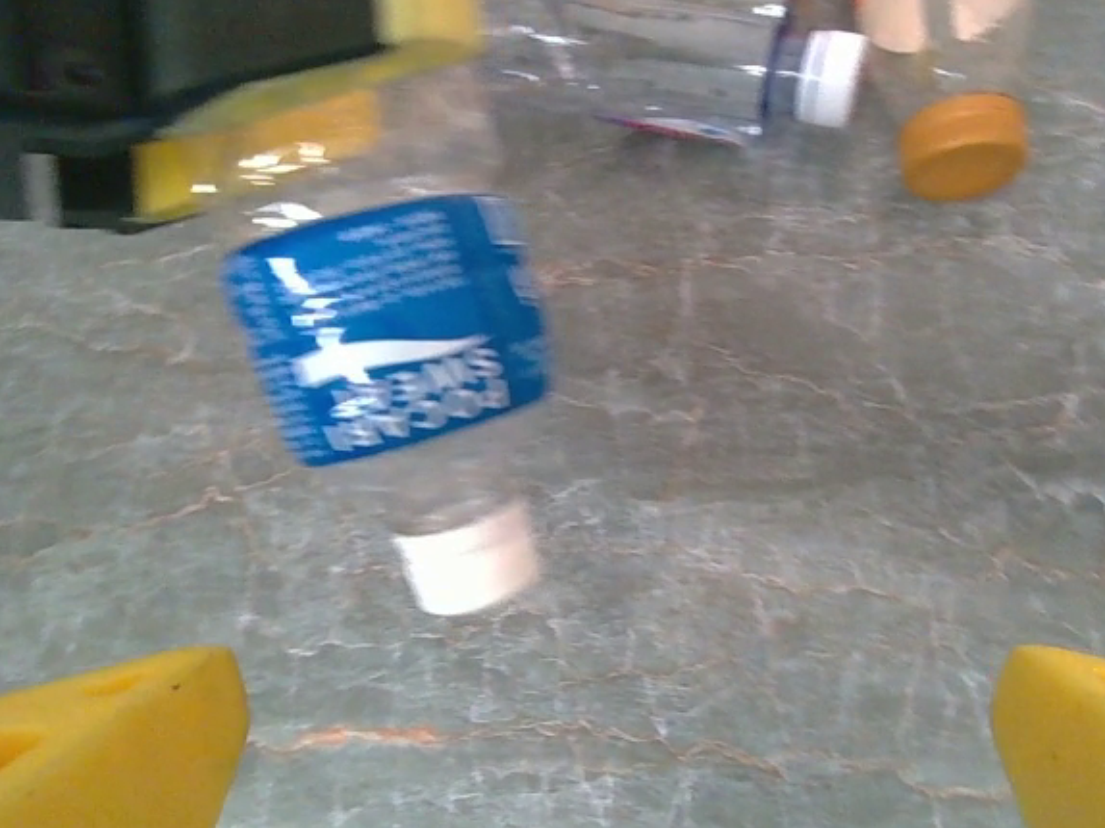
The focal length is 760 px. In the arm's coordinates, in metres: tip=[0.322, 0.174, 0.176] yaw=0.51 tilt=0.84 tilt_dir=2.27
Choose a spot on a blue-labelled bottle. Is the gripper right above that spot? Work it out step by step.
Blue-labelled bottle: at (385, 326)
Spot straight below the gripper: (721, 685)
Gap right in the image ≈ -0.051 m
Gap up in the image ≈ 0.065 m
Image right, in the arm's axes = (cos(yaw), sin(yaw)) = (cos(0.51), sin(0.51)) = (0.873, 0.488)
Image up, in the arm's axes = (-sin(yaw), cos(yaw)) = (-0.488, 0.873)
Move = gap right × image right + gap up × image up = -0.051 × (0.873, 0.488) + 0.065 × (-0.488, 0.873) = (-0.076, 0.032) m
New position = tip + move = (0.322, 0.174) + (-0.076, 0.032) = (0.246, 0.206) m
Length of the move = √((-0.076)² + 0.032²) = 0.082 m
Lined up (within 0.02 m)? 0.082 ≥ 0.02, so no
